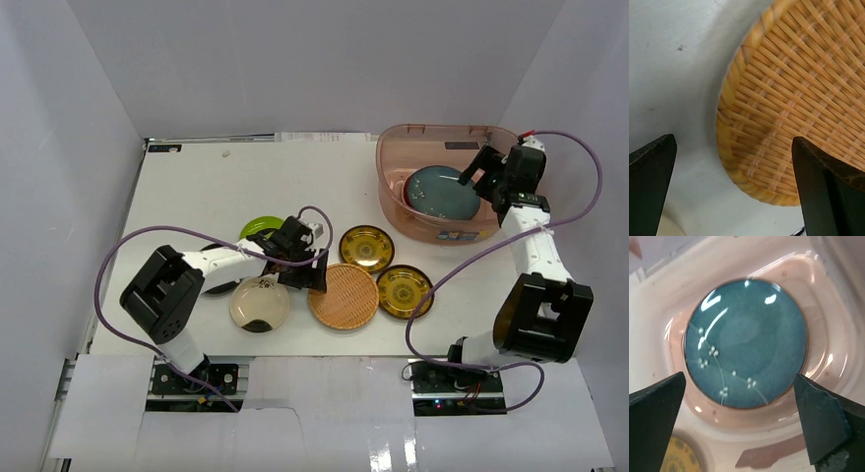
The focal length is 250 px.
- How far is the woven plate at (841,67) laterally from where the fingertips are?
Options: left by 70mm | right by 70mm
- right by 70mm
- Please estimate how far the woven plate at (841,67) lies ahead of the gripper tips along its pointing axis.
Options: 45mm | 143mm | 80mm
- 45mm
